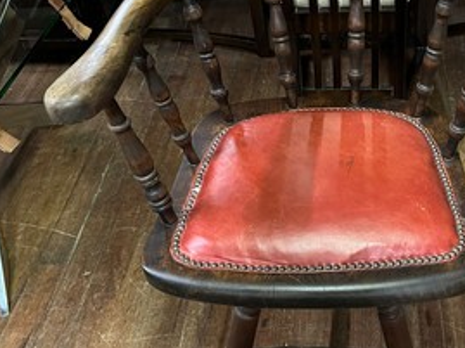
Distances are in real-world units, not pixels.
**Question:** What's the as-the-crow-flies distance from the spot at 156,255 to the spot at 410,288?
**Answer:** 1 ft

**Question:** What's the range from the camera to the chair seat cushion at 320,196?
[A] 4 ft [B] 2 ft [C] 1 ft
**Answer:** A

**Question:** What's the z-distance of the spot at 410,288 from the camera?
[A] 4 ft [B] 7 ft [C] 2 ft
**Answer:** A

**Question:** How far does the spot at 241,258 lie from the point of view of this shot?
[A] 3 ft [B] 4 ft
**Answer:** B

